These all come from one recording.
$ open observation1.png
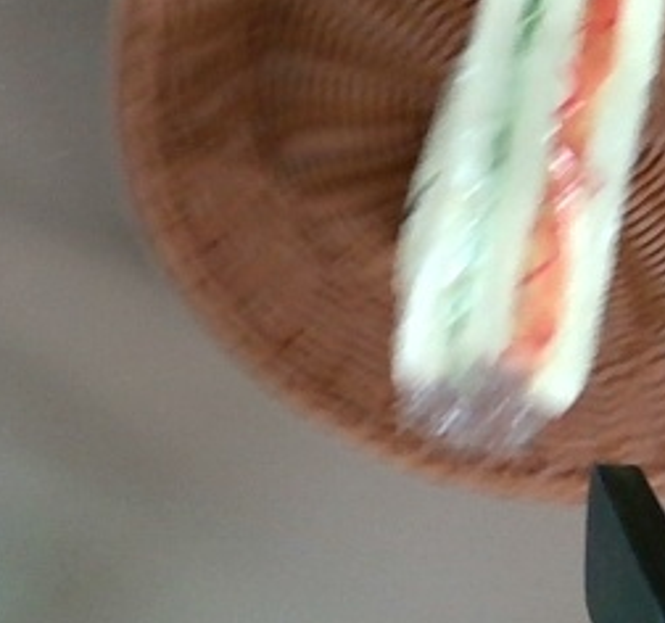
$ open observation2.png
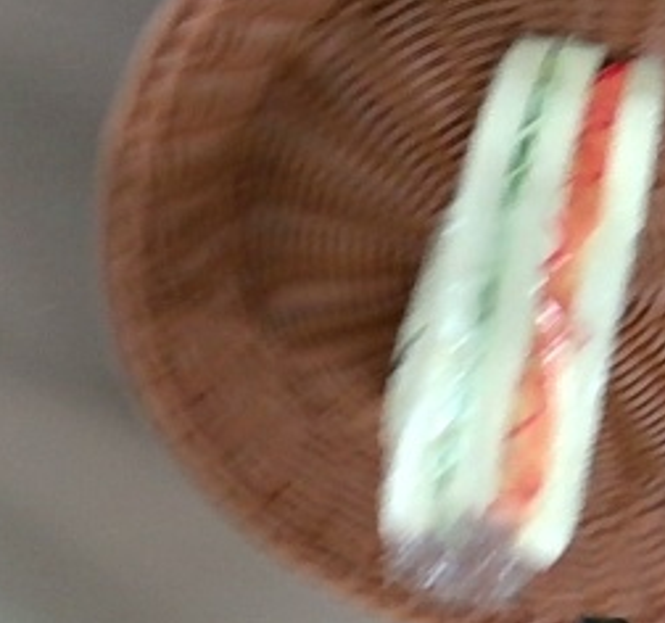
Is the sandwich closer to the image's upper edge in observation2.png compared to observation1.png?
No.
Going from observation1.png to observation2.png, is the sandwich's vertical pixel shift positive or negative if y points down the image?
Positive.
